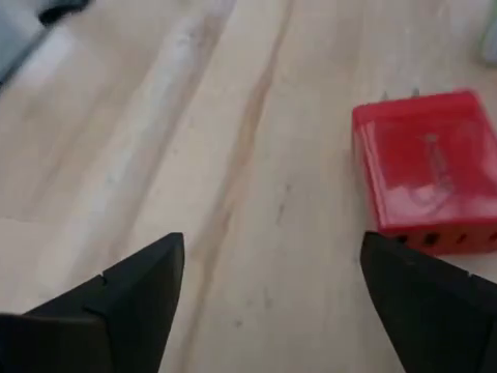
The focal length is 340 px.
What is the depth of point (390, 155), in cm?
11.7
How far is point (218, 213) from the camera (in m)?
0.156
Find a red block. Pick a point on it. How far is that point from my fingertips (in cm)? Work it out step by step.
Where the fingertips would meet: at (271, 243), depth: about 10.9 cm
Red block: at (439, 170), depth: about 10.9 cm
Ahead = object depth - fingertip depth = 10.9 - 10.9 = 0.0 cm
Right of the fingertips: about 5.5 cm
Down from the fingertips: about -2.4 cm
Straight-line distance = sqrt(ahead^2 + right^2 + down^2) = sqrt(0.0^2 + 5.5^2 + (-2.4)^2) = 6.0 cm
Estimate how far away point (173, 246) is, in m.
0.093
